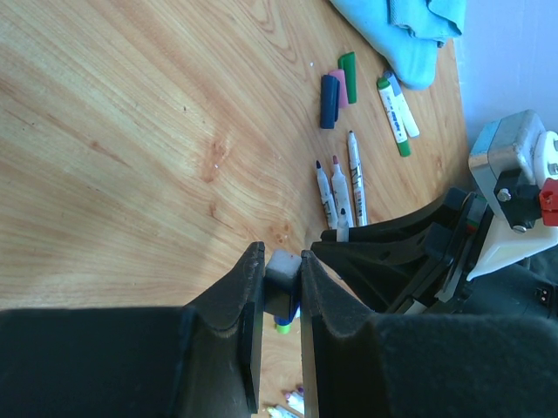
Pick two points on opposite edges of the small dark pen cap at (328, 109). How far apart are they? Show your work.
Real span ≈ 4.0 cm
Edges: (328, 128), (330, 76)
Span in pixels = √((330 − 328)² + (128 − 76)²) = 52 px
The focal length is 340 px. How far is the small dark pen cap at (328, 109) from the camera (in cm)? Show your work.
Depth = focal length × real span / span in pixels = 340 × 4.0 / 52 = 26.2 cm
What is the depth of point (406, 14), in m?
0.28
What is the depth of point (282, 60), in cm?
23.4
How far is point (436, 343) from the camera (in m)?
0.03
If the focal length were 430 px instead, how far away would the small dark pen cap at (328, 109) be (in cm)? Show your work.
Depth = focal length × real span / span in pixels = 430 × 4.0 / 52 = 33.1 cm
